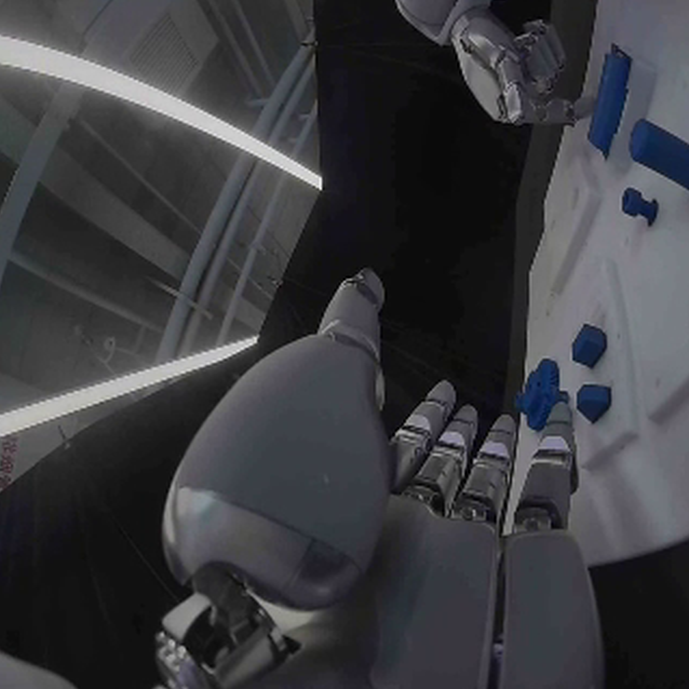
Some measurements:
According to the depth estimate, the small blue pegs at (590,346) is 0.15 m from the camera.
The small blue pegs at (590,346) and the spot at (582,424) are 0.04 m apart.
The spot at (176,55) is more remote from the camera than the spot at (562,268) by 1.62 m.
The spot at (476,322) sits 1.16 m from the camera.
